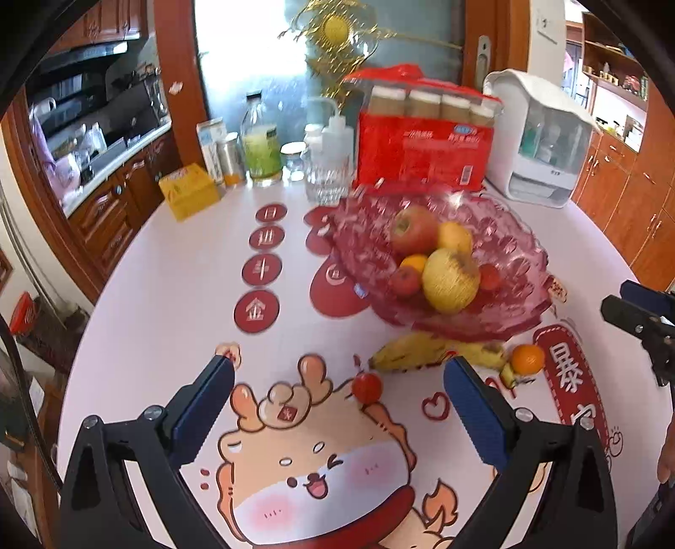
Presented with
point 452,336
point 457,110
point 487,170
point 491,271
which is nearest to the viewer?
point 452,336

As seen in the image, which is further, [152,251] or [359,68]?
[359,68]

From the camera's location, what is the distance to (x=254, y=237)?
379 mm

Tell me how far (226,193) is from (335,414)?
1.536 feet

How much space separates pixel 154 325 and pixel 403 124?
18.33 inches

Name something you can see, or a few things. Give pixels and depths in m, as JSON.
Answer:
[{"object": "banana", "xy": [407, 351], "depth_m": 0.221}, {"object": "cherry tomato", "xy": [367, 387], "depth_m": 0.208}]

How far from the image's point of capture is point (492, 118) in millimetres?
352

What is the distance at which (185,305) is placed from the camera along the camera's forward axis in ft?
0.969

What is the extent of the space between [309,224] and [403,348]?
250 mm

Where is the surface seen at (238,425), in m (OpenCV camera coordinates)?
(-0.090, 0.129, 0.203)

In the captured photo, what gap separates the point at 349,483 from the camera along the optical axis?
170mm

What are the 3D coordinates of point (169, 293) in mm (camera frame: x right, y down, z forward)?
(-232, 10, 309)

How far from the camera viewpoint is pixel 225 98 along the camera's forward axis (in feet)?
1.417

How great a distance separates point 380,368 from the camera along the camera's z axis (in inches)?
8.87

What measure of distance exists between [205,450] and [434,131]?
53.2cm

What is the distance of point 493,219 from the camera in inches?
12.52

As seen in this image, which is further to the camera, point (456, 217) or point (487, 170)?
point (487, 170)

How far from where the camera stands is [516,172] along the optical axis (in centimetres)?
40.3
